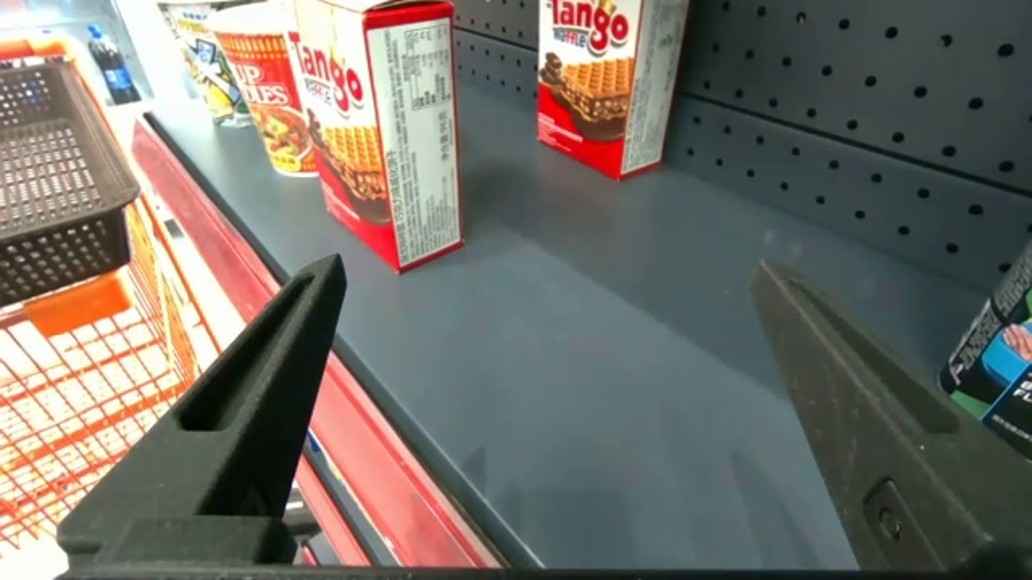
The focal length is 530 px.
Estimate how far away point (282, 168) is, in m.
0.369
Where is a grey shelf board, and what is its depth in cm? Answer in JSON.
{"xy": [557, 355], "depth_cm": 24.0}
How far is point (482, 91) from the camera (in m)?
0.496
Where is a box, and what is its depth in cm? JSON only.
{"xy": [610, 39], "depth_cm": 32.2}
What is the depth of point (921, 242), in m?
0.288
